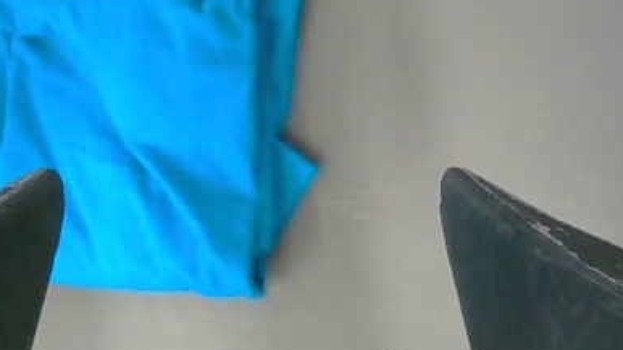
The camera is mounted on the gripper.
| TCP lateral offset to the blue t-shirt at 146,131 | Left by 6.8 cm |
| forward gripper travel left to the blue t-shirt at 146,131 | 14.8 cm |
